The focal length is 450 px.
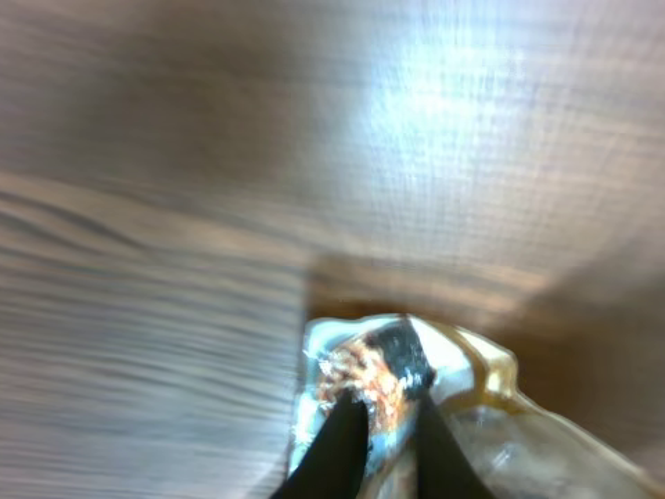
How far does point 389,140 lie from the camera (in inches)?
5.01

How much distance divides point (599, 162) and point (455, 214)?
48 millimetres

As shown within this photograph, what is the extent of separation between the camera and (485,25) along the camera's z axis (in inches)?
4.69

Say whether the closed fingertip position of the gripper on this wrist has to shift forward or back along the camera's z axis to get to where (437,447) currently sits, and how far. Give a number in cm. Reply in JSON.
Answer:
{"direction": "back", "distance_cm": 3.0}

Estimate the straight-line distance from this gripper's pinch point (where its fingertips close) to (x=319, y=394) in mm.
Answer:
58

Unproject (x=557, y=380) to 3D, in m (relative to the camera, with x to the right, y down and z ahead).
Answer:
(0.082, 0.048, 0.156)

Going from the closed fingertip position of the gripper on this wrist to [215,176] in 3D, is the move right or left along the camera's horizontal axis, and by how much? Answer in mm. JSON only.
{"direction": "left", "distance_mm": 40}

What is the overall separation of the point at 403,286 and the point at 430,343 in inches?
0.86

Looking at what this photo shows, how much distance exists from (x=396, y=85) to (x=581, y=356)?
115 millimetres

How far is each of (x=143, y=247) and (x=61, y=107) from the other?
0.041 metres

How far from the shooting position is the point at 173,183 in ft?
0.420

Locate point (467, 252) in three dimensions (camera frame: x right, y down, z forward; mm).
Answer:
(43, 1, 139)

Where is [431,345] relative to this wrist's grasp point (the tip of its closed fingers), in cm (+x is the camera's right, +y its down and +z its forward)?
(2.5, -0.2, 5.1)

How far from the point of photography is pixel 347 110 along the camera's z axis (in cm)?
12.4

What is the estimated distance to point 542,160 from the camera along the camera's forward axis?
0.431 feet

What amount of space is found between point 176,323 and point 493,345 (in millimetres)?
103

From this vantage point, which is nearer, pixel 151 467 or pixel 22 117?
pixel 22 117

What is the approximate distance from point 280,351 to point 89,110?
0.282 feet

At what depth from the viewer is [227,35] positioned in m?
0.117

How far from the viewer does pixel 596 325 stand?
0.493 ft

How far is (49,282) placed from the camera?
0.134 meters

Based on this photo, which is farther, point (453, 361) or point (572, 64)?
point (453, 361)

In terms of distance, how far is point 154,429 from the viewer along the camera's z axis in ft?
0.497

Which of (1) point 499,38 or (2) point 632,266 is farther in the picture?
(2) point 632,266

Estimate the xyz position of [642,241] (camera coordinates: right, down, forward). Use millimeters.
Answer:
(104, -3, 141)
